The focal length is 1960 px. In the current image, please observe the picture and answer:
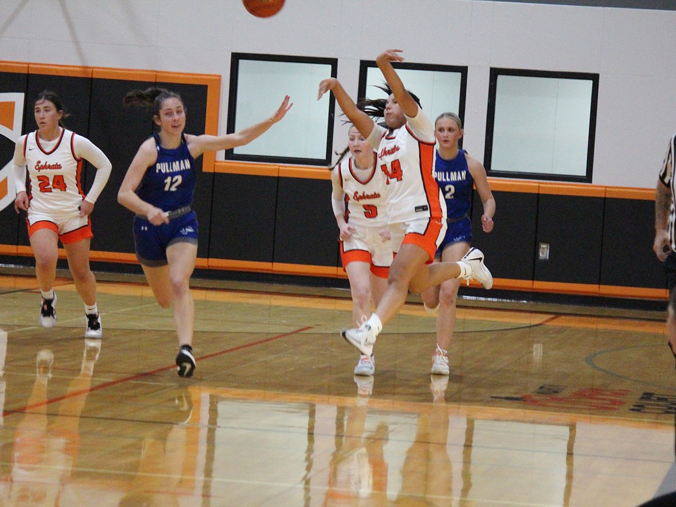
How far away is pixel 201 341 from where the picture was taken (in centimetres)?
1472

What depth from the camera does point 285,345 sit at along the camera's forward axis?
582 inches

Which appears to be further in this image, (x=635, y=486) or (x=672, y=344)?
(x=635, y=486)

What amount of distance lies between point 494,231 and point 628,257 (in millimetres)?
1625

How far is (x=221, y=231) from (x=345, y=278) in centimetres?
162

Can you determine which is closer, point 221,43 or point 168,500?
point 168,500

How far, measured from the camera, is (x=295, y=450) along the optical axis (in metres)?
8.30

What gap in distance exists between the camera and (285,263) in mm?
23951

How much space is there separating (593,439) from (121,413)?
2.26m

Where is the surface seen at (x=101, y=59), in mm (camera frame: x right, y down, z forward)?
(-2885, -2369, 23967)

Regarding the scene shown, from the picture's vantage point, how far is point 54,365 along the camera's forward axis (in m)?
12.0

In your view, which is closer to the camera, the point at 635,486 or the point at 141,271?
the point at 635,486

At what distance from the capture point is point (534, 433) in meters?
9.49

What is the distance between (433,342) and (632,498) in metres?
8.89

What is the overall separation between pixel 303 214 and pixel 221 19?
255 centimetres

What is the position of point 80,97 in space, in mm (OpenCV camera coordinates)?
(-3155, -1906, 24028)

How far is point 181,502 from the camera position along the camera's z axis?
6622mm

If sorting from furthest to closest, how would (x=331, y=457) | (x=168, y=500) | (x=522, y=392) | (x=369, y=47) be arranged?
(x=369, y=47) → (x=522, y=392) → (x=331, y=457) → (x=168, y=500)

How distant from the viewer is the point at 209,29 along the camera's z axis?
77.7 ft

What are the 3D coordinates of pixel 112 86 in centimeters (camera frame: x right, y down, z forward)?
(-274, -203, 2385)

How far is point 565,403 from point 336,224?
12695mm

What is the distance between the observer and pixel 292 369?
12682 millimetres

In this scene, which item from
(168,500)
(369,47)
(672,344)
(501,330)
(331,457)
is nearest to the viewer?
(672,344)
